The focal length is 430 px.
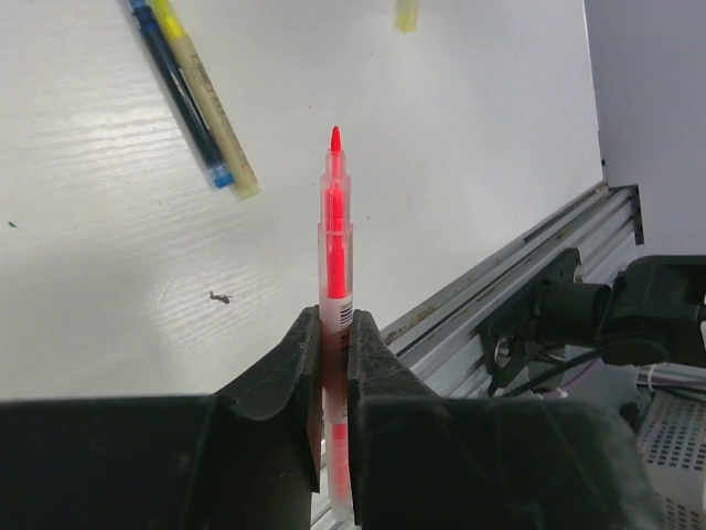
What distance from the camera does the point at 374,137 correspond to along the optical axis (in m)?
0.293

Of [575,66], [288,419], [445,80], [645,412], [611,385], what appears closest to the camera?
[288,419]

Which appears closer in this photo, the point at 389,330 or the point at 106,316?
the point at 106,316

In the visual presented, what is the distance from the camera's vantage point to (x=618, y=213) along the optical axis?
1.934 ft

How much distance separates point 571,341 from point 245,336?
1.032 ft

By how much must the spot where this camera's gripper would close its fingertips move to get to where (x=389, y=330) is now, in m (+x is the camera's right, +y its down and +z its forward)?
(0.030, 0.026, 0.161)

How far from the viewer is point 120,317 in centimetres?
19.5

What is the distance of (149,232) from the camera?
0.202 meters

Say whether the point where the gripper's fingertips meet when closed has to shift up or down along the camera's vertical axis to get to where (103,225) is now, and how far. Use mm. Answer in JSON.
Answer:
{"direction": "up", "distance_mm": 36}

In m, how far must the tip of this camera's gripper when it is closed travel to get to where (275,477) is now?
0.093

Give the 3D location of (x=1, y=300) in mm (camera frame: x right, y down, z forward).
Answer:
(-139, 12, 167)

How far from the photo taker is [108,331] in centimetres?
19.2

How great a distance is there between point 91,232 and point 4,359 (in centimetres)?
5.9

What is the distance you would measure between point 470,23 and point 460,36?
0.020 m

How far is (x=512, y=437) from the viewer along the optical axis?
0.106ft

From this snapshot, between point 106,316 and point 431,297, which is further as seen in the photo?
point 431,297

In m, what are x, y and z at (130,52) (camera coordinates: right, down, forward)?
(-0.102, -0.099, 0.193)

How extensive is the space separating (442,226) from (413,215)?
0.118ft

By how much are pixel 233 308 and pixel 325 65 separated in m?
0.157

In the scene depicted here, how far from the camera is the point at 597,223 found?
0.546 m

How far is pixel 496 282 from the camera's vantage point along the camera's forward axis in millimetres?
406

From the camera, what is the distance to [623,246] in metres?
0.603

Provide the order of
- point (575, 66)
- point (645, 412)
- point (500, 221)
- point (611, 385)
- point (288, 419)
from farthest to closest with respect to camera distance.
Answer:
point (645, 412) → point (611, 385) → point (575, 66) → point (500, 221) → point (288, 419)

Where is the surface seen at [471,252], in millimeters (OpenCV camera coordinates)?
(99, -16, 371)

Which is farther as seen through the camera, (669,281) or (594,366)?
(594,366)

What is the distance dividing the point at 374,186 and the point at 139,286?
0.529ft

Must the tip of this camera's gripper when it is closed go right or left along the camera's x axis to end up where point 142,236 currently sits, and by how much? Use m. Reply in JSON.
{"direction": "left", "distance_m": 0.094}
